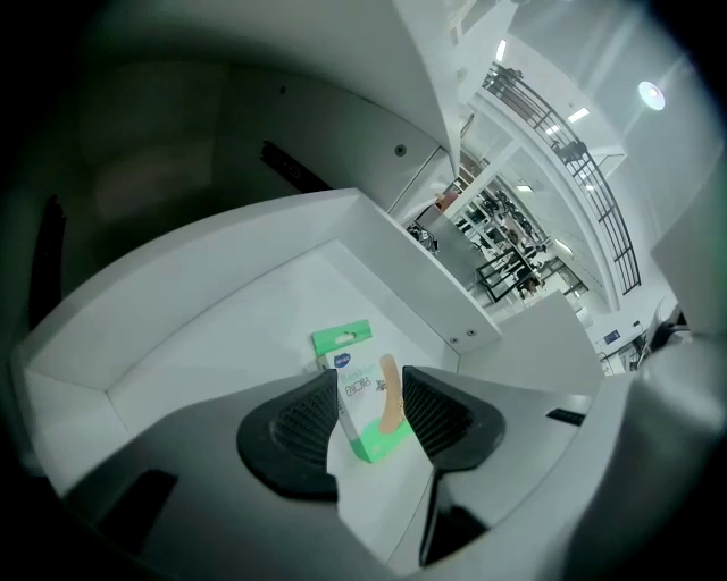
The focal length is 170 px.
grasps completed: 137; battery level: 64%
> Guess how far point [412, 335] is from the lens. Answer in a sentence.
The depth at point [412, 335] is 241 mm.
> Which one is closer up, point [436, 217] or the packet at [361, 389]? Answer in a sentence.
From the camera's viewpoint, the closer of point [436, 217] and the packet at [361, 389] is the packet at [361, 389].
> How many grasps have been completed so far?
So far, 137 grasps have been completed.
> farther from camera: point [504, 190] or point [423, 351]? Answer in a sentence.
Ranking point [504, 190] and point [423, 351] by depth, the farther comes out as point [504, 190].
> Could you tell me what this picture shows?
A gripper with two dark, ridged fingertips reaches into an open white drawer holding a green-and-white packet, with a bright indoor space and a curved railing in the background.
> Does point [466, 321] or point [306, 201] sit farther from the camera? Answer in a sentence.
Out of point [466, 321] and point [306, 201], the one further from the camera is point [466, 321].
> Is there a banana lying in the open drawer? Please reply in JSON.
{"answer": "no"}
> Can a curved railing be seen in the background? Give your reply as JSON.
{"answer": "yes"}
